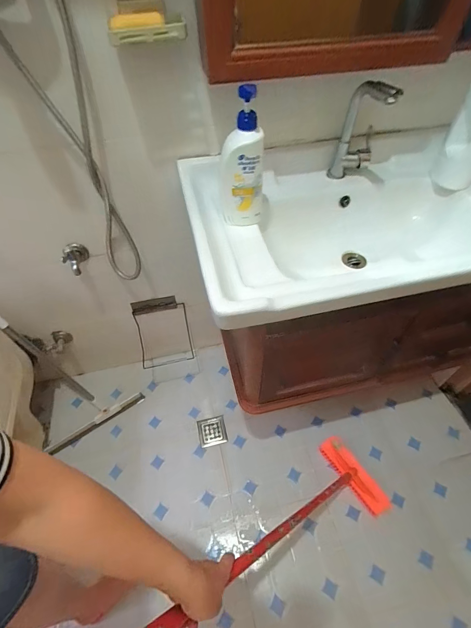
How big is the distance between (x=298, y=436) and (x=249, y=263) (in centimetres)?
70.8

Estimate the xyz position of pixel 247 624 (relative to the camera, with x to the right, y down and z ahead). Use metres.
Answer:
(0.033, 0.841, 0.849)

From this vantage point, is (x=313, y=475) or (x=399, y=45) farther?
(x=313, y=475)

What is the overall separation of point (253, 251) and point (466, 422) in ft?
3.421

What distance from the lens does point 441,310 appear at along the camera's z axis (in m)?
0.686

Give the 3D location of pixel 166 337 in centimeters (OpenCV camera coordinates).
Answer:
(-27.8, 9.3, 126.2)

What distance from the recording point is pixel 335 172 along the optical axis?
813mm

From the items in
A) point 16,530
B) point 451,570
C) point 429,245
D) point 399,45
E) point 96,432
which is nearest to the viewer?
point 16,530

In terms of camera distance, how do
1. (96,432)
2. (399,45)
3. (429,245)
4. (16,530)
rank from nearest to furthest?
1. (16,530)
2. (399,45)
3. (429,245)
4. (96,432)

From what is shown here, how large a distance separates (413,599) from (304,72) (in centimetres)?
131.3

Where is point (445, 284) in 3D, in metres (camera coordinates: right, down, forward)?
(0.378, -0.053, 0.563)

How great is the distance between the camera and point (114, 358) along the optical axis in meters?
1.261

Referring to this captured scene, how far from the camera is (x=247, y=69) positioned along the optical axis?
558 millimetres

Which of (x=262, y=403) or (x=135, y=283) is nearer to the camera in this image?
(x=262, y=403)

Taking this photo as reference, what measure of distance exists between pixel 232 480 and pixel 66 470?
2.911 feet

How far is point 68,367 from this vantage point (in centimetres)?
123.0

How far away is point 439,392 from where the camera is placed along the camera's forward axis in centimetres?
119.8

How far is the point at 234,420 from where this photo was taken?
1.172m

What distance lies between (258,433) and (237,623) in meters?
0.509

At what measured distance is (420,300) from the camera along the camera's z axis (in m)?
0.613

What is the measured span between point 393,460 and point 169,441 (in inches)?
31.30

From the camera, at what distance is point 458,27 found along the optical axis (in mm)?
594

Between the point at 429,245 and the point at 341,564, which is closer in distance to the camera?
the point at 429,245
